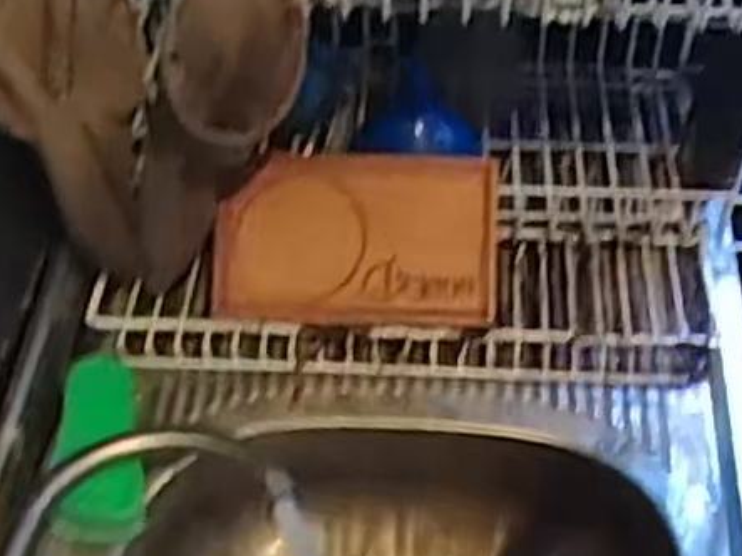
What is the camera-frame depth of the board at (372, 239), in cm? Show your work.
Opposite edges: (214, 237), (497, 241)
Physical size across the line of sight ≈ 20.0 cm
Size in pixels = sqrt((497 - 214)^2 + (241 - 237)^2) = 283 px
Focal length ≈ 1110 px
Depth = focal length * physical size / size in pixels = 1110 * 20.0 / 283 = 78.4 cm
